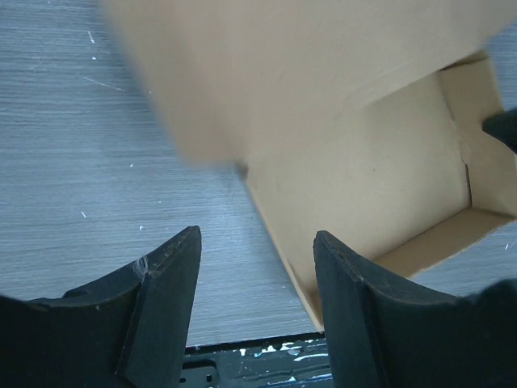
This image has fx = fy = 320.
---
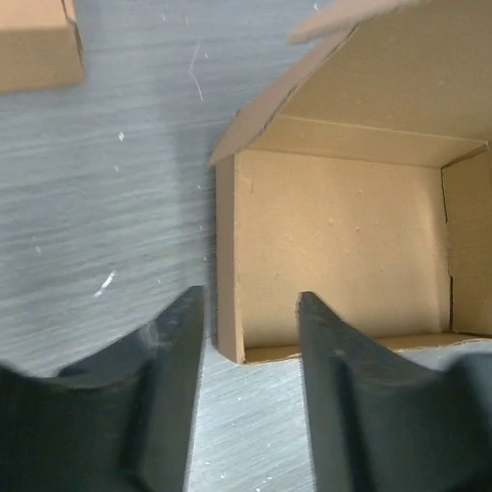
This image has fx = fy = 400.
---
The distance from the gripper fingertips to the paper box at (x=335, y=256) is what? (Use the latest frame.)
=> 24.7 cm
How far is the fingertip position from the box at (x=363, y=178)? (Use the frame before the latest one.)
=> 24.6 cm
